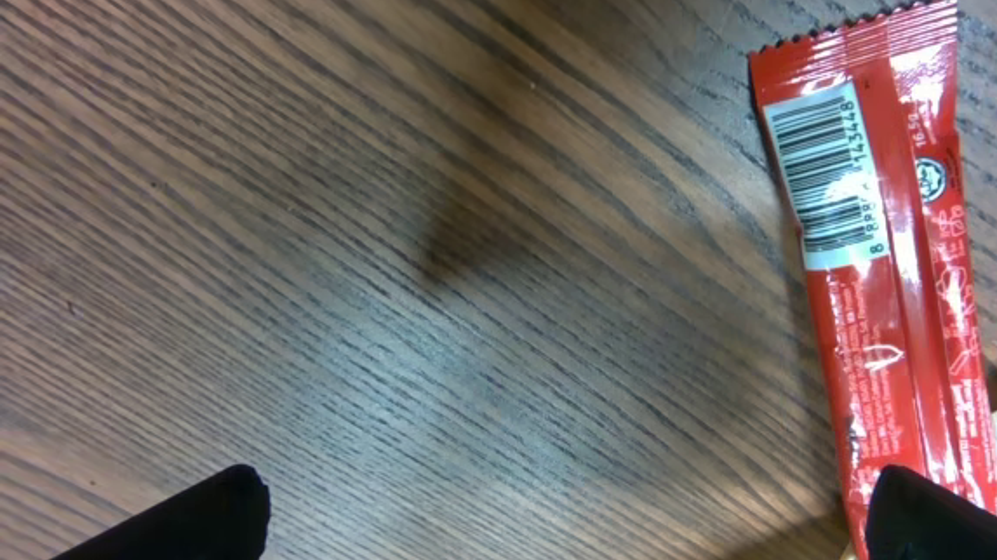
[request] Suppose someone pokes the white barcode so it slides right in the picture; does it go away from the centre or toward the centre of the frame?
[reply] Away from the centre
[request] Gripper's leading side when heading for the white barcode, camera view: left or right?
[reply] Right
